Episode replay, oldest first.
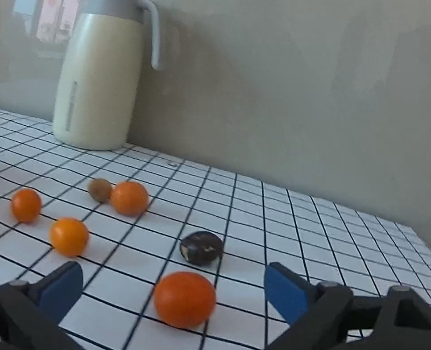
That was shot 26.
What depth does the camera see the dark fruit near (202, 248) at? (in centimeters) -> 29.0cm
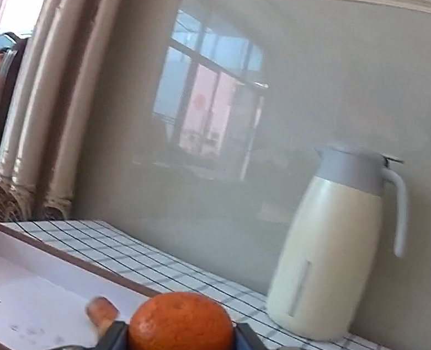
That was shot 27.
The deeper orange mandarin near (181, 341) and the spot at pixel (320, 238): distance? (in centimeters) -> 44.5cm
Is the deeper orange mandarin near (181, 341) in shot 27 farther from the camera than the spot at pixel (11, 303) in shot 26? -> Yes
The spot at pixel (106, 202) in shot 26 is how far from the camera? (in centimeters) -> 36.4cm
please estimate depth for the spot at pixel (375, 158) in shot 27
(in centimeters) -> 53.5cm
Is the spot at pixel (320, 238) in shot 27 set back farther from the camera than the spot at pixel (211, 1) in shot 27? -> No
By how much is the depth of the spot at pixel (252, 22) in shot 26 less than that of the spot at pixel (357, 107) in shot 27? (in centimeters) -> 11.3cm
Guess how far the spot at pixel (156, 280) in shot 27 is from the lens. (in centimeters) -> 61.1cm
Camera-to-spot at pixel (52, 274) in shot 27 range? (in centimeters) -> 47.9cm
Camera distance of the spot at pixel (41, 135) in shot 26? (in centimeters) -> 51.5cm
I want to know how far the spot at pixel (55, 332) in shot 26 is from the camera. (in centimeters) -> 6.0cm
